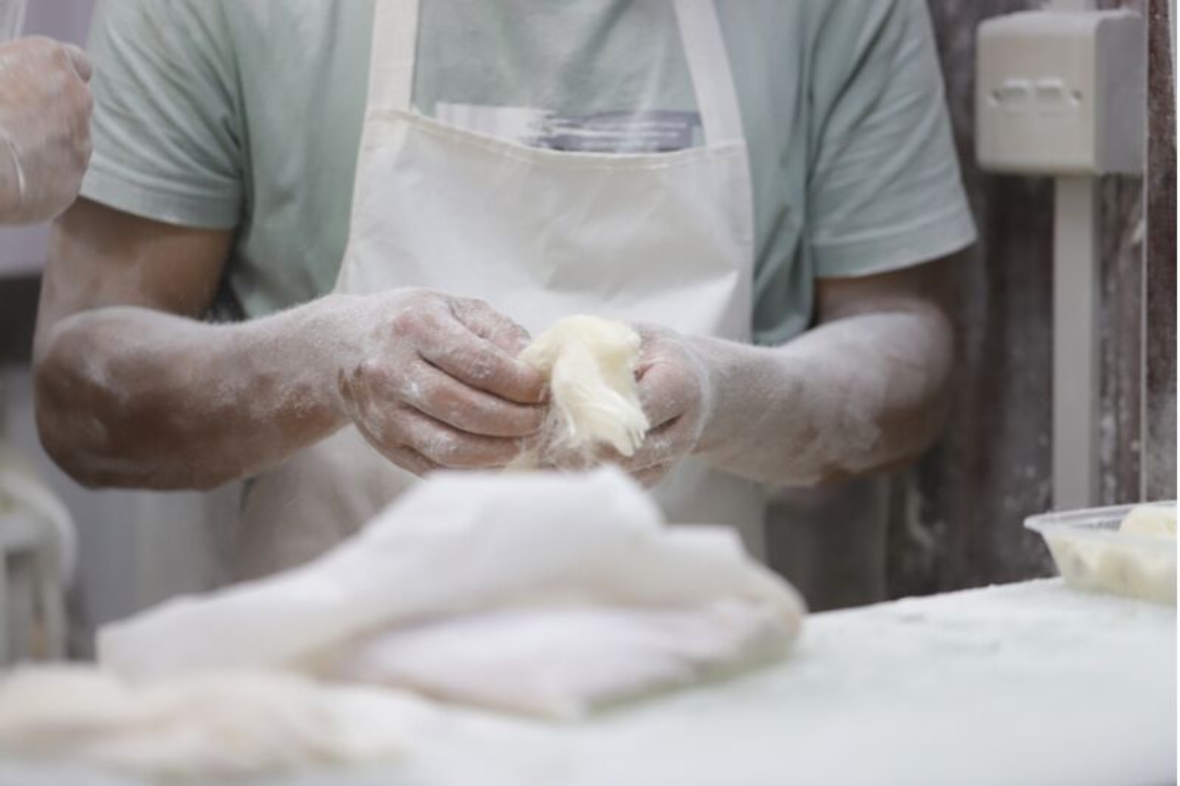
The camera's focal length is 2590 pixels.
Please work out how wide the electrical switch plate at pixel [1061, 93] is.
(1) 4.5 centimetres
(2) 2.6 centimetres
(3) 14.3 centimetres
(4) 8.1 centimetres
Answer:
3
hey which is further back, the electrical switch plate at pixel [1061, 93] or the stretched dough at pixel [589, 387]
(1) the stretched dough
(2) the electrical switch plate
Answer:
2
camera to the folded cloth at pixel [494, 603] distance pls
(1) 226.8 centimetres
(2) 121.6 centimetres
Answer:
2
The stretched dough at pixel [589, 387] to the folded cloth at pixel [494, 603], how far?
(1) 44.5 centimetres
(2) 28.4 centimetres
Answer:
1
